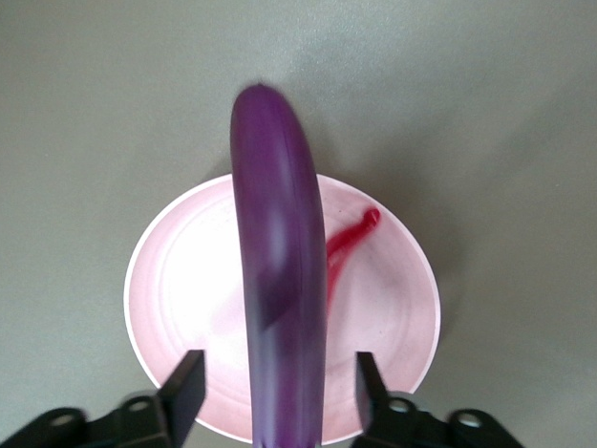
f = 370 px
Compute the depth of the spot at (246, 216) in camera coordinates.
Approximately 5.5 in.
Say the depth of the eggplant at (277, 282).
Approximately 5.4 in.
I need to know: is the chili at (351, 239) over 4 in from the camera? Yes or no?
Yes.
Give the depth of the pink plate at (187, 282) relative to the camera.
Approximately 9.7 in.
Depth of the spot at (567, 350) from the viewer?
Approximately 9.7 in.
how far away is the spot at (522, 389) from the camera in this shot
Approximately 10.2 in.
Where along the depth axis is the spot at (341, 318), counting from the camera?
Approximately 9.7 in.
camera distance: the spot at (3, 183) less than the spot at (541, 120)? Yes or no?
No.
